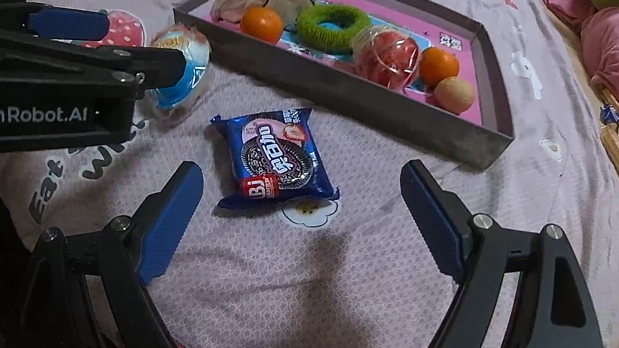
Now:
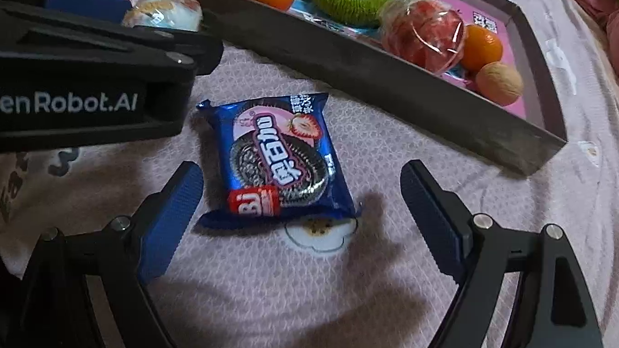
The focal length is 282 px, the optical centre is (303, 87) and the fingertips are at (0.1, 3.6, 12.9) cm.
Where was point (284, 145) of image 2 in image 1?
[280, 146]
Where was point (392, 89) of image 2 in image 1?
[361, 103]
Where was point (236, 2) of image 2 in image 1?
[235, 36]
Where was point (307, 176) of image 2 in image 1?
[298, 167]
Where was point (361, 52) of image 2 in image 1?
[336, 76]
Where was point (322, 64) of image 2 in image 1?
[306, 85]
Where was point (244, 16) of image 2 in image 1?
[242, 47]
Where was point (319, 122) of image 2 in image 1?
[305, 129]
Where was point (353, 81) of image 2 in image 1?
[331, 98]
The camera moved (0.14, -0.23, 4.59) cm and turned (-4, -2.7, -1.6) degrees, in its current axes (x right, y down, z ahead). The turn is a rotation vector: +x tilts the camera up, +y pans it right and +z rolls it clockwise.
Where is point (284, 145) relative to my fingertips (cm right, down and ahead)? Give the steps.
Match in image 1: (280, 146)
Lens distortion: small
Corrected for the turn = (280, 146) rotated by (4, 2.7, 1.6) degrees = (292, 125)
Parallax in y = 125 - 145 = -20 px
Pixels from centre = 125 - 87 = 38 px
Depth = (focal length * move down - pixels from centre * move ahead) / parallax = (282 * (-0.23) - 38 * 4.59) / (-20) = (-64.86 - 174.42) / (-20) = -239.28 / (-20) = 12.0 cm
Right of the camera = (x - centre x) * depth / focal length = (284 - 303) * 12.0 / 282 = -0.8 cm
Down from the camera = (y - centre y) * depth / focal length = (145 - 87) * 12.0 / 282 = 2.5 cm
From the fingertips = (right, down, depth) - fingertips = (-0.8, 2.5, 12.0) - (0.1, 3.6, 12.9) = (-0.9, -1.1, -0.9) cm
If I closed now, would that point be between the fingertips? maybe
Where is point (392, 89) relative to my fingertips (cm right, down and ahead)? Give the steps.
Match in image 1: (361, 103)
Lens distortion: too large to triangulate
Depth by eye ~ 15.1 cm
Right of the camera = (x - centre x) * depth / focal length = (392 - 303) * 15.1 / 282 = 4.8 cm
Down from the camera = (y - centre y) * depth / focal length = (89 - 87) * 15.1 / 282 = 0.1 cm
From the fingertips = (right, down, depth) - fingertips = (4.8, 0.1, 15.1) - (0.1, 3.6, 12.9) = (4.7, -3.5, 2.2) cm
If I closed now, would that point be between the fingertips? no
